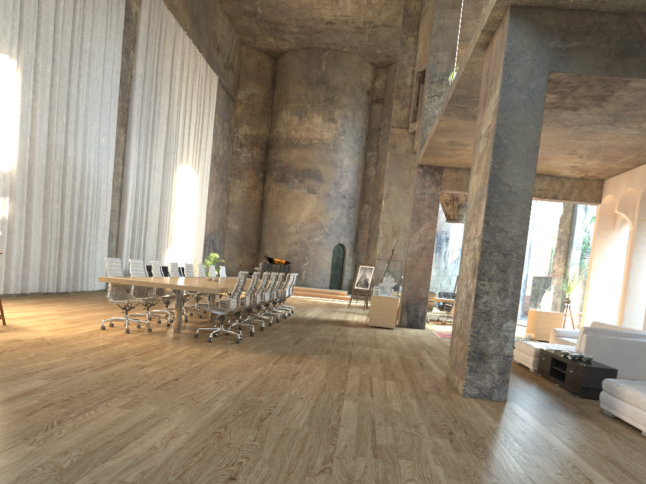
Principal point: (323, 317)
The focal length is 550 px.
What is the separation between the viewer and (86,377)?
485cm

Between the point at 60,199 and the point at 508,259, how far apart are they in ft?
34.0

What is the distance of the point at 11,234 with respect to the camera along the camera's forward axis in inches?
421

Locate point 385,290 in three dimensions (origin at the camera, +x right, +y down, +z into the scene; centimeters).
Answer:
(280, -119, 2472)

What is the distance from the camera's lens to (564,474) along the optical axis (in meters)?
3.49

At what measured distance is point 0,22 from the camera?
9.76 m

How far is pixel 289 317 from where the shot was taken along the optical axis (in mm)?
12757

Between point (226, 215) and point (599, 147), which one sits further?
point (226, 215)

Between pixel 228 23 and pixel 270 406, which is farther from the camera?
pixel 228 23

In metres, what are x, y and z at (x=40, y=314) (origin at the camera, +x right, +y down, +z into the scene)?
(-4.54, -0.04, 8.89)

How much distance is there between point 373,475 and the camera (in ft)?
10.3

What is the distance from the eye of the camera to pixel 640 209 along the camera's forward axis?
35.8ft

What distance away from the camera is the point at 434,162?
41.2ft

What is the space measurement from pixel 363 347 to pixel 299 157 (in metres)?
19.6

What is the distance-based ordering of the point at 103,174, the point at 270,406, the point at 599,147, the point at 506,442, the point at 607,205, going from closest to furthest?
1. the point at 506,442
2. the point at 270,406
3. the point at 599,147
4. the point at 607,205
5. the point at 103,174

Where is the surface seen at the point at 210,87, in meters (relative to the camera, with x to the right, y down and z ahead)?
(-4.46, -9.07, 21.94)

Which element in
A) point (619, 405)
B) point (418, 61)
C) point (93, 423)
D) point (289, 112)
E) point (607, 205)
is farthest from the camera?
point (289, 112)

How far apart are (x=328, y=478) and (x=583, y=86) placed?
4902 mm

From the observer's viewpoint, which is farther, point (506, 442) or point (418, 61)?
point (418, 61)

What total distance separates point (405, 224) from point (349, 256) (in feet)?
26.5

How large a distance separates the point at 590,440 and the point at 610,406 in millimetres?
1123

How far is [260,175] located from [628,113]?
916 inches

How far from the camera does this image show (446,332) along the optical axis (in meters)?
13.1
